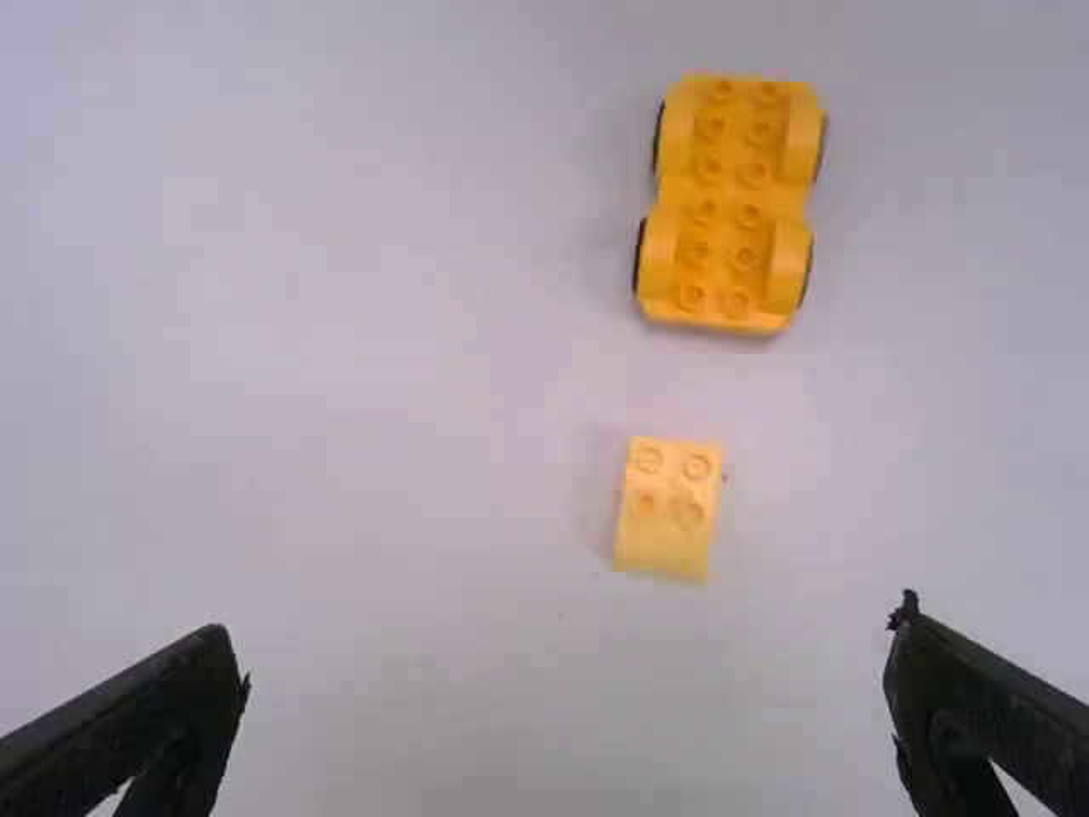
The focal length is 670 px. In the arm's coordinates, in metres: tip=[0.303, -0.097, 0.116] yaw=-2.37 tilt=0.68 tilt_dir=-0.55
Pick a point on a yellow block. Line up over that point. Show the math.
Yellow block: pixel (671, 477)
Spot straight below the gripper: (644, 590)
Offset right in the picture: about 0.011 m
Offset up in the picture: about 0.038 m
Picture right, in the arm's axes = (cos(yaw), sin(yaw)) = (cos(-2.37), sin(-2.37)) = (-0.717, -0.697)
Picture up, in the arm's axes = (-sin(yaw), cos(yaw)) = (0.697, -0.717)
Move = offset right * picture right + offset up * picture up = 0.011 * (-0.717, -0.697) + 0.038 * (0.697, -0.717) = (0.019, -0.035) m
Goal = tip + move = (0.303, -0.097) + (0.019, -0.035) = (0.322, -0.132) m
Distance to move = sqrt(0.019^2 + (-0.035)^2) = 0.040 m
Lined up already (within 0.02 m)? 0.040 >= 0.02, so no
